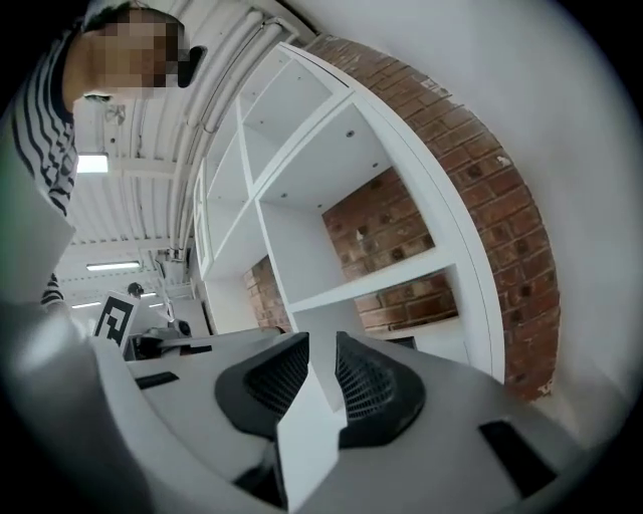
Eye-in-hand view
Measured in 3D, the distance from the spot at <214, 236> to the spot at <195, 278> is 2768 millimeters.
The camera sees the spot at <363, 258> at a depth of 493 millimeters.
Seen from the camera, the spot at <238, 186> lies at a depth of 613 millimeters.
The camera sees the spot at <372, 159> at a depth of 292 millimeters.
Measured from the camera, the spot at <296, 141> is 221 millimeters away.
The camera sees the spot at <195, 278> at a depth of 2435 millimeters.
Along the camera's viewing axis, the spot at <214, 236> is 577 millimeters out.
